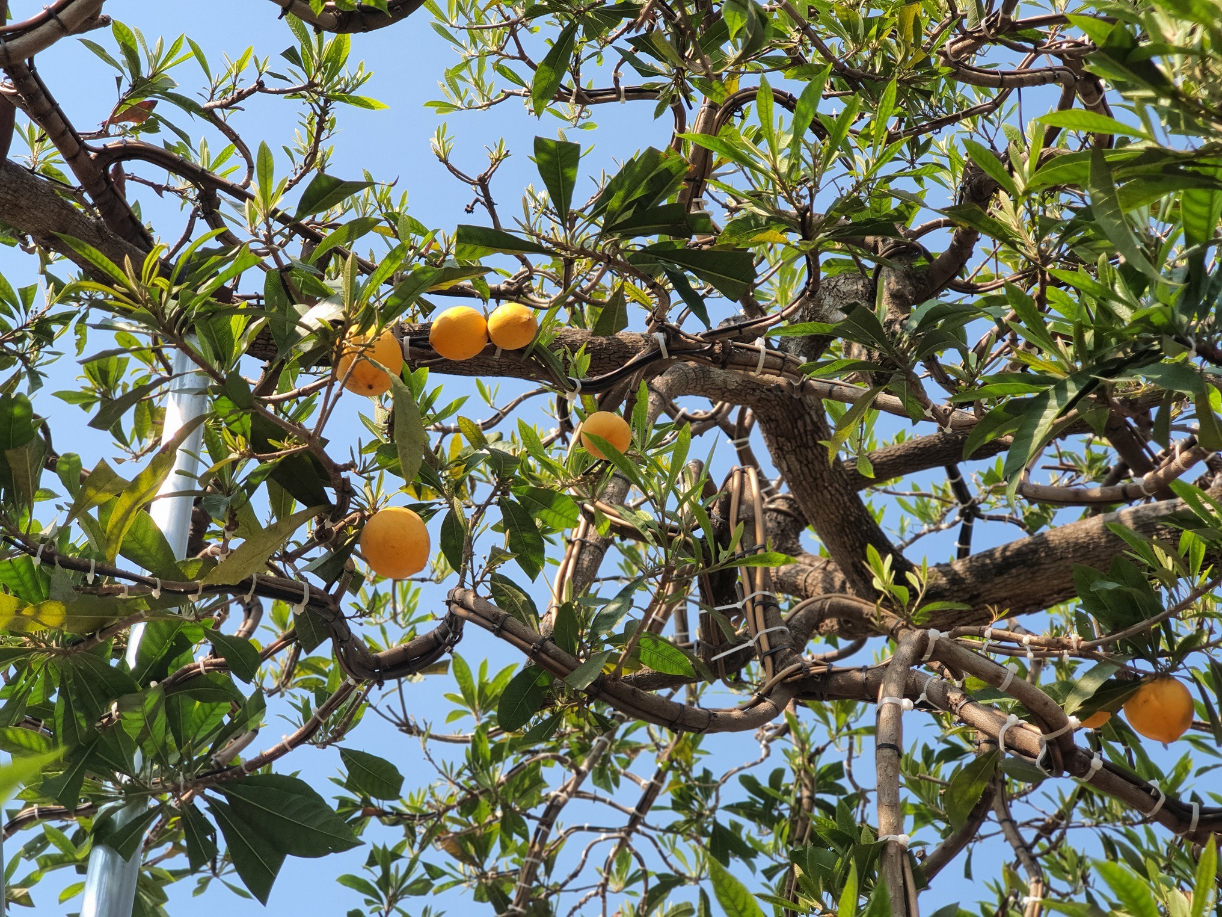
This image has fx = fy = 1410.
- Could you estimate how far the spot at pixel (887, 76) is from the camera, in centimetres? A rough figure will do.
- It's 126 centimetres away.
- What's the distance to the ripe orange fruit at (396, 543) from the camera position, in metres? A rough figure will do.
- 1.00 metres or so.
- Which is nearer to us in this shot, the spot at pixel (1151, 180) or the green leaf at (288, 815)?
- The spot at pixel (1151, 180).
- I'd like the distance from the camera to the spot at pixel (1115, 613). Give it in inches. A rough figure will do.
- 44 inches, roughly.
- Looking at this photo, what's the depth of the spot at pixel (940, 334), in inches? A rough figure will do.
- It's 42 inches away.
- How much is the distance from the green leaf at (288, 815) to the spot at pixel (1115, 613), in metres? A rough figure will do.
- Looks like 0.66 metres.
